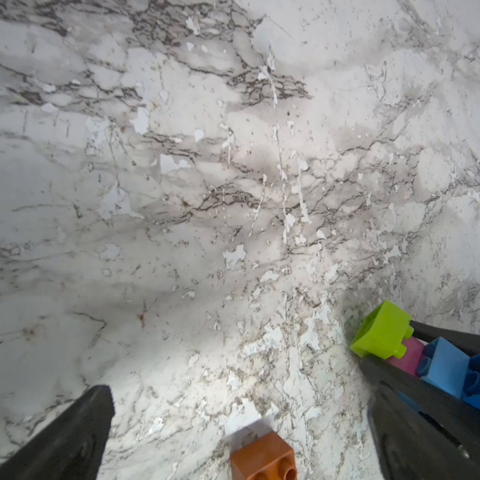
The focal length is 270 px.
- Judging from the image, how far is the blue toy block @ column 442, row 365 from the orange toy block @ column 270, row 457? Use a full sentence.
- Taking depth into account, the blue toy block @ column 442, row 365 and the orange toy block @ column 270, row 457 are 11.5 cm apart.
